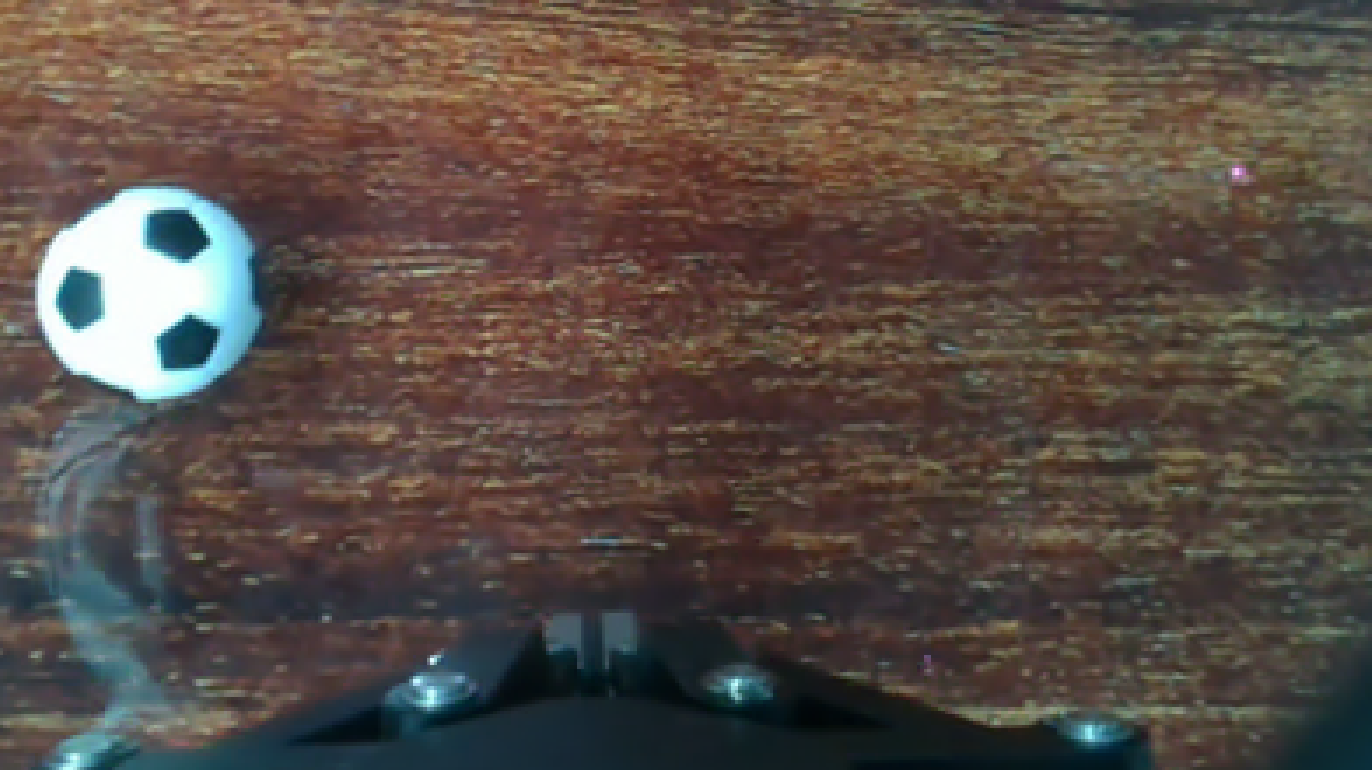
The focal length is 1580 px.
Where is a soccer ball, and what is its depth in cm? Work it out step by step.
Position in the image: (145, 295)
Opposite edges: (62, 357), (245, 234)
Size in the image = √((245 - 62)² + (357 - 234)²) = 220 px
Real size ≈ 3.4 cm
Depth = focal length · real size / size in the image = 1580 · 3.4 / 220 = 24.4 cm
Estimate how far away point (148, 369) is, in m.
0.25
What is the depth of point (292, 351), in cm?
28.8
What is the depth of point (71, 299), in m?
0.25
